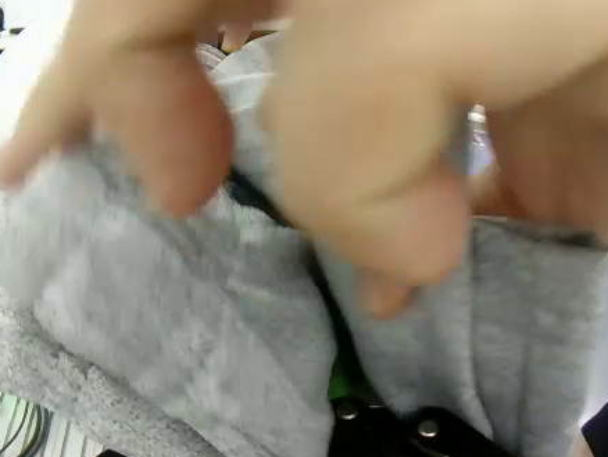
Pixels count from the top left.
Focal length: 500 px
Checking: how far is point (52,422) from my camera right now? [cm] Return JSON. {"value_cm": 62.1}
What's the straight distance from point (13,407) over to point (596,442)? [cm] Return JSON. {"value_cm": 82.4}
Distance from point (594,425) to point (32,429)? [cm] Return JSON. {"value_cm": 78.6}
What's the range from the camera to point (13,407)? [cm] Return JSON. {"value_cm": 61.9}
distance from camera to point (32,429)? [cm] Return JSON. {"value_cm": 59.9}
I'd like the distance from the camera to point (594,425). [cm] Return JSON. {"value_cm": 59.0}
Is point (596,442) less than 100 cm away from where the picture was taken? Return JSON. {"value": true}
